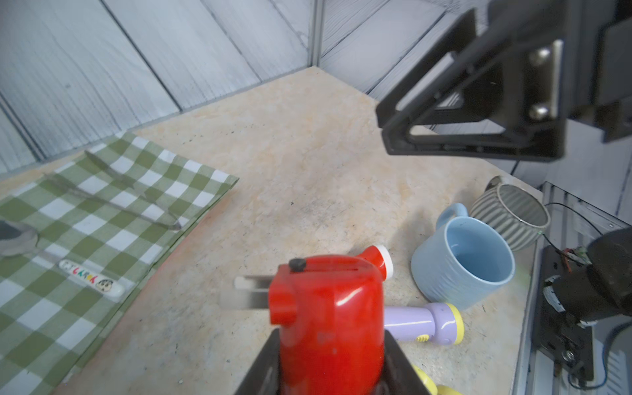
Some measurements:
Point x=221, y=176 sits 35.8 cm from the camera.
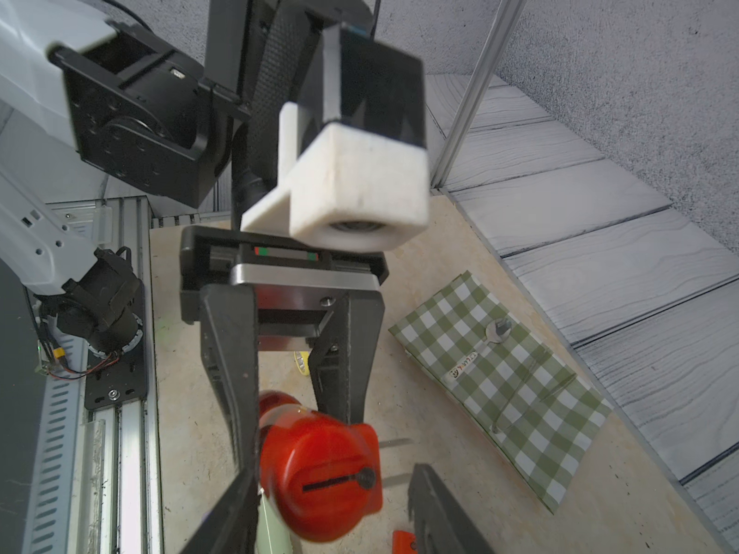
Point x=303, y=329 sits 17.4 cm from the camera.
